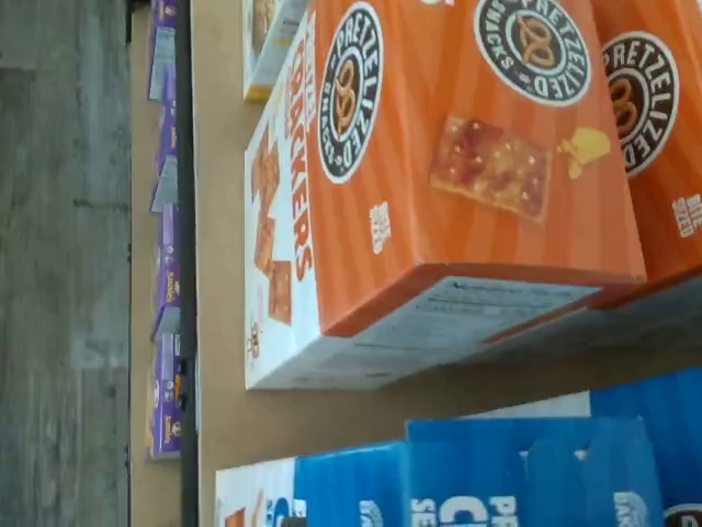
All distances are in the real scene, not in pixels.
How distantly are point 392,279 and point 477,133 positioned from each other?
0.045m

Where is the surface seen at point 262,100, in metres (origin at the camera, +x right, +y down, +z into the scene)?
(-0.059, -0.106, 0.402)

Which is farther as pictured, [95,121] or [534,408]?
[95,121]

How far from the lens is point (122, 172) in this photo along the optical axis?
111.1 cm

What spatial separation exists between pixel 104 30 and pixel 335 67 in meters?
1.121

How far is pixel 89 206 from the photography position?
3.521 ft

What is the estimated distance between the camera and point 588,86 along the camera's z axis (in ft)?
0.650

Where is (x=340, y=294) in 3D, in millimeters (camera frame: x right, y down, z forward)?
(-6, 6, 213)

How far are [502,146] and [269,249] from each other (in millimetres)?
151

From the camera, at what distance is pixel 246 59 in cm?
39.8

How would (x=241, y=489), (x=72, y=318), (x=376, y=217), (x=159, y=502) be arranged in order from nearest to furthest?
(x=376, y=217) < (x=241, y=489) < (x=159, y=502) < (x=72, y=318)

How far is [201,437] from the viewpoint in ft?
1.088

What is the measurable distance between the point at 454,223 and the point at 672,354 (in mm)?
326

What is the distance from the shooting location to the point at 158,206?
101.8 centimetres

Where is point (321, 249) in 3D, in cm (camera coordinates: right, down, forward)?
(-1.3, -0.9, 23.1)

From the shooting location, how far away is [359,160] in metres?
0.200

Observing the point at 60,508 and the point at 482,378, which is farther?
the point at 60,508

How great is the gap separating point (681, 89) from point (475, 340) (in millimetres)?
115

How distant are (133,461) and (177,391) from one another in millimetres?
213

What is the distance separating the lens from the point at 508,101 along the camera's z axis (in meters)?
0.183

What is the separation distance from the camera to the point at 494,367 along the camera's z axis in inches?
15.40

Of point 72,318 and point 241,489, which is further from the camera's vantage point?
point 72,318

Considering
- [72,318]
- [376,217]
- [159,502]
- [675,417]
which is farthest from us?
[72,318]
